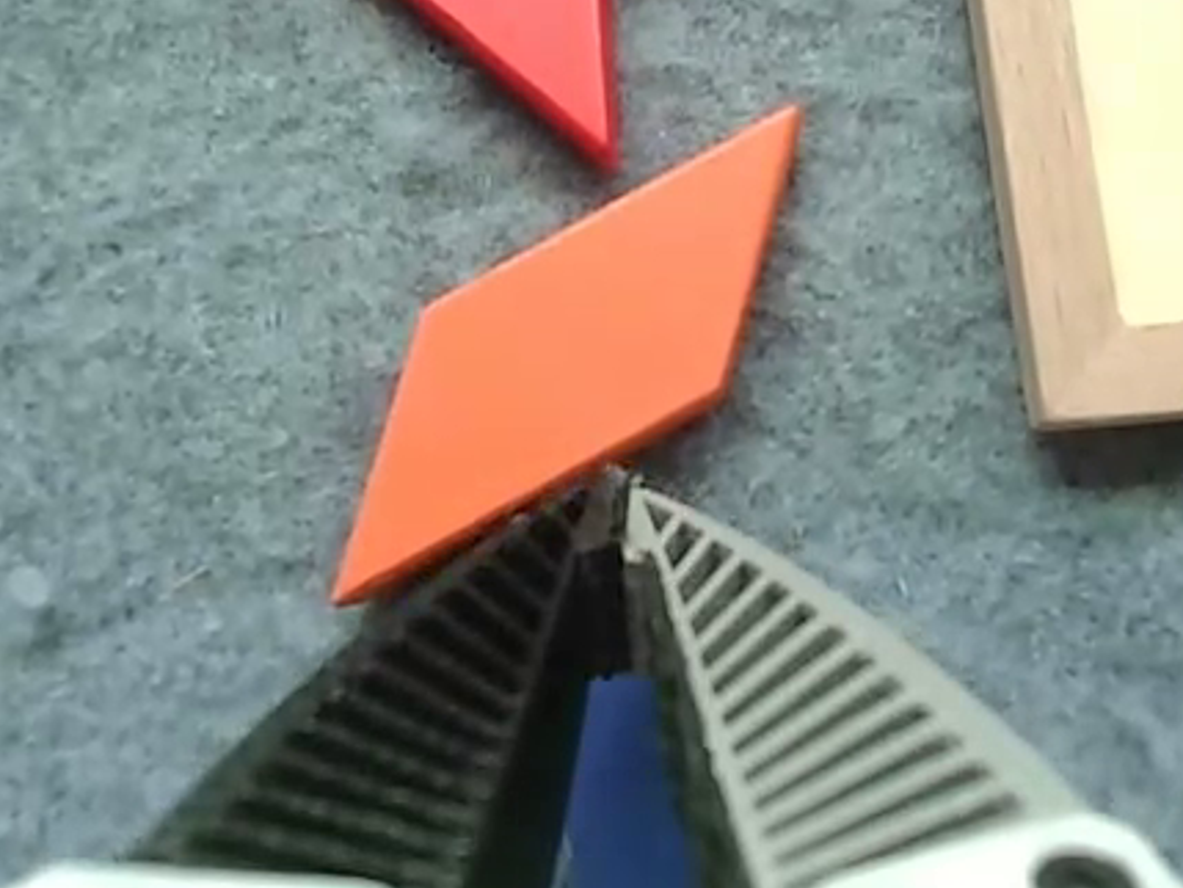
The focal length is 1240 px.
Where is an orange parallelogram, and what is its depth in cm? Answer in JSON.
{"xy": [574, 354], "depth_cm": 13.8}
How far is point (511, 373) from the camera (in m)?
0.138
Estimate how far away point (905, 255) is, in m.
0.146
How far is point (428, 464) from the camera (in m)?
0.137
